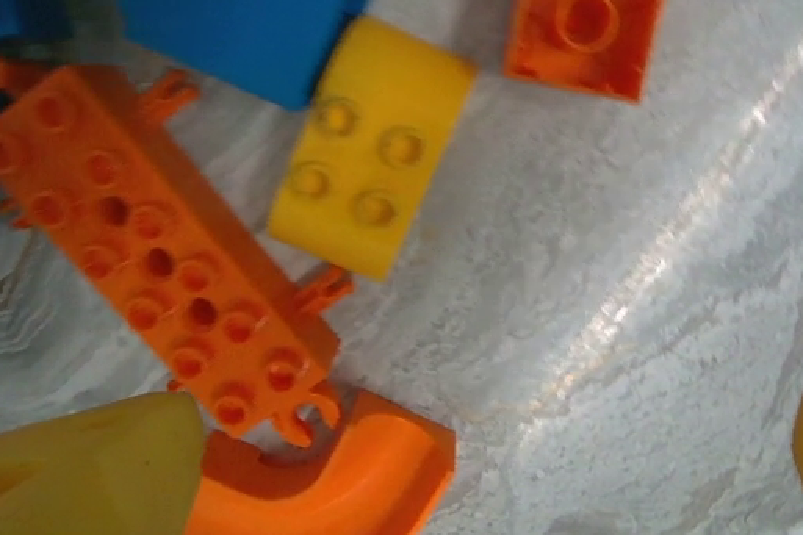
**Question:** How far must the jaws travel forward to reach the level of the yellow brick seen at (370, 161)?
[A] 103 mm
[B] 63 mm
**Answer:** B

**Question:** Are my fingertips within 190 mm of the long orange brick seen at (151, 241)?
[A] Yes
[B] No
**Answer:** A

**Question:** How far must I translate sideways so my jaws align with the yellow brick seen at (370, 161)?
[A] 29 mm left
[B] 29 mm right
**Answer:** A

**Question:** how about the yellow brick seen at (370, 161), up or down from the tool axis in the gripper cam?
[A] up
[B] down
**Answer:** A

